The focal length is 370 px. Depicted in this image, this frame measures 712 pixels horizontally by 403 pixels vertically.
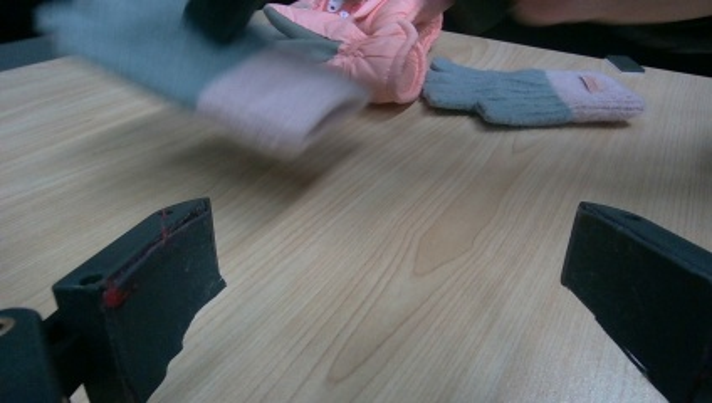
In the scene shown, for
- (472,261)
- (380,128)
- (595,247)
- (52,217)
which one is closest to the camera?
(595,247)

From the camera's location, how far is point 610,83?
0.29 m

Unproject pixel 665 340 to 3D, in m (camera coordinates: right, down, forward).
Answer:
(0.055, 0.024, 0.064)

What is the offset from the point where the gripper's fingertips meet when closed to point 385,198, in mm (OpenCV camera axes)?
(7, -9, 91)

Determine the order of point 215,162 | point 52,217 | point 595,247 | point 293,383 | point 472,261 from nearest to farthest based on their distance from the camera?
point 595,247 → point 293,383 → point 472,261 → point 52,217 → point 215,162

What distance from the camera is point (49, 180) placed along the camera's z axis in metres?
0.22

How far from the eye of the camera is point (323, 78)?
7.56 inches

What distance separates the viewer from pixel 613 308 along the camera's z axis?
75mm

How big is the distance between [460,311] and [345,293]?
0.05 m

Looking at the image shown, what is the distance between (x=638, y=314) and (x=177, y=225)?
0.09 meters

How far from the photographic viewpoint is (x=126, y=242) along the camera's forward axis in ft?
0.23

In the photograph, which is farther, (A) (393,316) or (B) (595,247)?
(A) (393,316)

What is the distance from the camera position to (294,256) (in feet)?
0.56

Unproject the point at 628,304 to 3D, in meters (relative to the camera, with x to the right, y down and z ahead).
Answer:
(0.054, 0.020, 0.071)

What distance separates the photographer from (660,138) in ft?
0.83

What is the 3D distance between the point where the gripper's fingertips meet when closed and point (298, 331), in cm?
6.0

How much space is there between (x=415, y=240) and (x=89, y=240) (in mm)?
162

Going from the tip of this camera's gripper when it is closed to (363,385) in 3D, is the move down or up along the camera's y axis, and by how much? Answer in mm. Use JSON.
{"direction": "down", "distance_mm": 56}

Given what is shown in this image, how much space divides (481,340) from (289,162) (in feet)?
0.50

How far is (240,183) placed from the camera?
0.22 metres

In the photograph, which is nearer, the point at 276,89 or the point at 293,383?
the point at 293,383

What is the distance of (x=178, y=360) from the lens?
13.3cm

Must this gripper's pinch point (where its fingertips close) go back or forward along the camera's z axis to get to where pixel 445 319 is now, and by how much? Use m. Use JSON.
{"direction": "forward", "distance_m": 0.031}

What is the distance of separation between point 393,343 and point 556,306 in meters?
0.07

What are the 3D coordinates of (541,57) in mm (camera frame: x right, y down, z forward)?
(198, -154, 386)

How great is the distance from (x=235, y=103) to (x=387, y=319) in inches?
4.66
